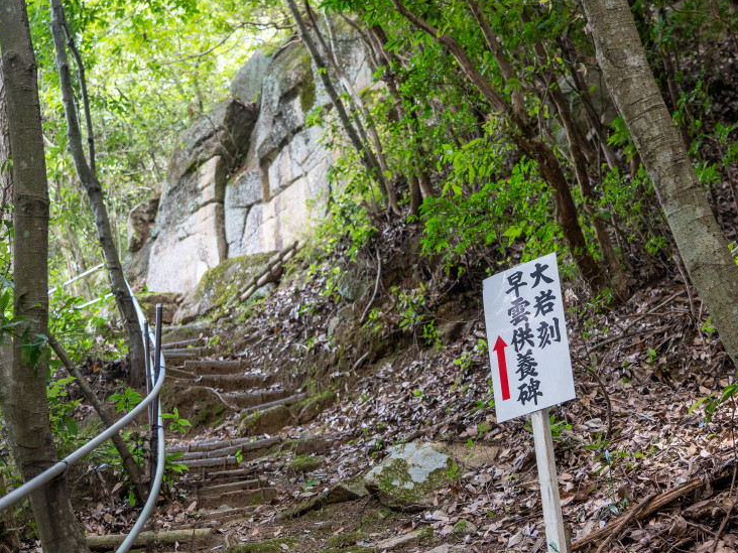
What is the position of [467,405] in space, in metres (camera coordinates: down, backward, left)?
(1.12, -6.32, -0.86)

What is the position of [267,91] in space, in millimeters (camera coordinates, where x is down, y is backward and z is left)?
(-3996, -15882, 2172)

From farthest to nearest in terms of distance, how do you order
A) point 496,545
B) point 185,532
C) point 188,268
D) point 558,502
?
point 188,268 → point 185,532 → point 496,545 → point 558,502

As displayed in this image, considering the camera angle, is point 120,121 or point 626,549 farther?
point 120,121

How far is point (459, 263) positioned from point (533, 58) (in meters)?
2.52

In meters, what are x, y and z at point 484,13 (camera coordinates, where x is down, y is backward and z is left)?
(-2.05, -5.69, -0.90)

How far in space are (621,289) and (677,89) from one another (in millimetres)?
1943

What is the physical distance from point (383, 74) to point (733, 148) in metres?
3.71

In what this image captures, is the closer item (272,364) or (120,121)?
(272,364)

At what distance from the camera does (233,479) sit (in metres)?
6.66

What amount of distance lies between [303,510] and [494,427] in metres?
1.63

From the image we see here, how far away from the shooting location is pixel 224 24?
39.1ft

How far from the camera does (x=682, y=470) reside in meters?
3.97

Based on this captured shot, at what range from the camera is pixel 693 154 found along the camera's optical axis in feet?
21.0

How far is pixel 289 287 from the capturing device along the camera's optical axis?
11.3 meters

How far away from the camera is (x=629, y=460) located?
4.32 m

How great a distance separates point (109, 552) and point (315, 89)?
428 inches

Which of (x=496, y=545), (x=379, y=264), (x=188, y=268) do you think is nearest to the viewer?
(x=496, y=545)

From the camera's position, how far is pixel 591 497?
13.8 feet

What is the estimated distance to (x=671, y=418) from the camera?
4699 mm

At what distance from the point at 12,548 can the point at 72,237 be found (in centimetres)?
1312

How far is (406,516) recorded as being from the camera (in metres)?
5.06

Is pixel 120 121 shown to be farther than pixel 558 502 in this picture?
Yes
